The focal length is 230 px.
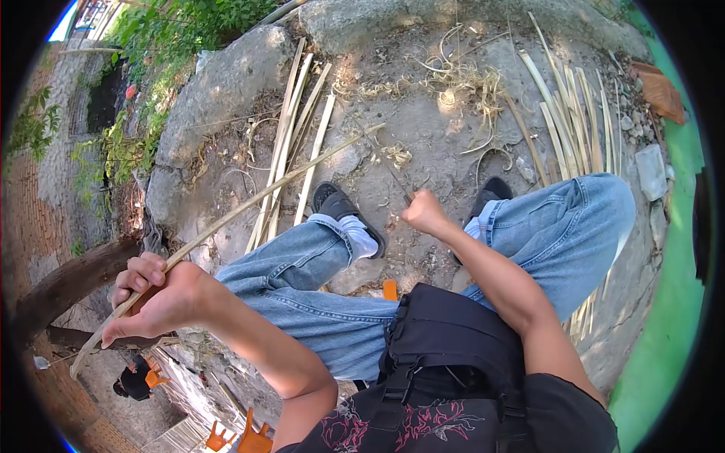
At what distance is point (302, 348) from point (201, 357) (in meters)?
1.456

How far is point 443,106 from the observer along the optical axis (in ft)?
1.926

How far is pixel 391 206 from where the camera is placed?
2.236ft

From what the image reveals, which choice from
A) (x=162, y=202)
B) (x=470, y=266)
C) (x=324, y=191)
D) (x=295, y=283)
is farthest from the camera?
(x=162, y=202)

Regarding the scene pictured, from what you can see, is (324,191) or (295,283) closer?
(295,283)

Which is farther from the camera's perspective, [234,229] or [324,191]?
[234,229]

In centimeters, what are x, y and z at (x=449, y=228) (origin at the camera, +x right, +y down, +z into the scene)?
(16.4, 0.3, 38.4)

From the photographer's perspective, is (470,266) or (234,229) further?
(234,229)

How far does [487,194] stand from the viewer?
55.7 cm

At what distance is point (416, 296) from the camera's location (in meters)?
0.353

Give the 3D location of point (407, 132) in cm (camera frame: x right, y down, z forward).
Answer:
(15.5, -27.9, 63.6)

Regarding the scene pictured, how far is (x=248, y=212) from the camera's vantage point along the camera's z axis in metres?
0.792

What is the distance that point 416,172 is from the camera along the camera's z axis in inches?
25.69

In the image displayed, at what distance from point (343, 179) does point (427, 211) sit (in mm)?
353

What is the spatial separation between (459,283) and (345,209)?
1.367 feet

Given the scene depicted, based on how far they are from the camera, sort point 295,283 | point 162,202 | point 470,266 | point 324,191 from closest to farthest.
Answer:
point 470,266
point 295,283
point 324,191
point 162,202

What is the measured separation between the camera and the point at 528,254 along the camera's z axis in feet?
1.026

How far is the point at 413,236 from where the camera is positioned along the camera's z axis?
67.6cm

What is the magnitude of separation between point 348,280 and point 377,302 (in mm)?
326

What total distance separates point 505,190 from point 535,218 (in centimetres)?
23.6

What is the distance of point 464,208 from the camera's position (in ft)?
2.074

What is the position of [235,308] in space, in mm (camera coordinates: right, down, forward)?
(-127, 87, 215)

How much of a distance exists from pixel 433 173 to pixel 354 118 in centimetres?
29.0
